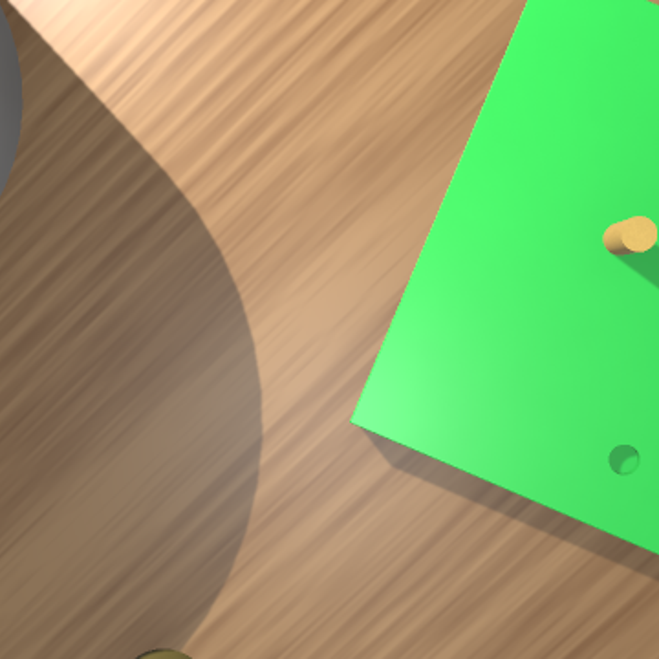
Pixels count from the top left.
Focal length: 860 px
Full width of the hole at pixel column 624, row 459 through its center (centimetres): 1.3 cm
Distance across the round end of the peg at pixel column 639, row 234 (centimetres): 1.4 cm
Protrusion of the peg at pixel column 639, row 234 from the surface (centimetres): 2.9 cm
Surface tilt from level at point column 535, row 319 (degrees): 0 deg
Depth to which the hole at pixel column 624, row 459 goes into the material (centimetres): 0.4 cm
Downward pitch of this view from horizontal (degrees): 85 deg
